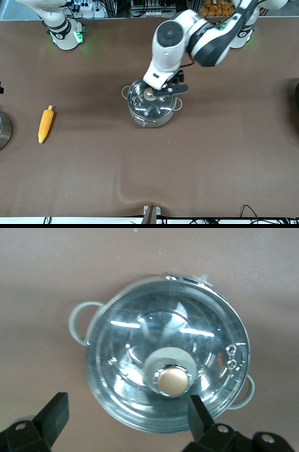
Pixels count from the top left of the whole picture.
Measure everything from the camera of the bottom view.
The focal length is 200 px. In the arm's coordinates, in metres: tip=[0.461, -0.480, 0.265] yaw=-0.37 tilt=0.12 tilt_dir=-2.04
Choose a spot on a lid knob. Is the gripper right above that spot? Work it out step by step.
Lid knob: pixel (174, 379)
Where the gripper would land: (138, 331)
Offset right in the image ≈ 0.048 m
Offset up in the image ≈ -0.018 m
Image right, in the arm's axes = (cos(yaw), sin(yaw)) = (cos(-0.37), sin(-0.37)) = (0.932, -0.362)
Image up, in the arm's axes = (-sin(yaw), cos(yaw)) = (0.362, 0.932)
Move = offset right × image right + offset up × image up = 0.048 × (0.932, -0.362) + (-0.018) × (0.362, 0.932) = (0.038, -0.034) m
New position = tip + move = (0.461, -0.480) + (0.038, -0.034) = (0.499, -0.514) m
Length of the move = √(0.038² + (-0.034)²) = 0.051 m
Lined up (within 0.02 m)? 0.051 ≥ 0.02, so no
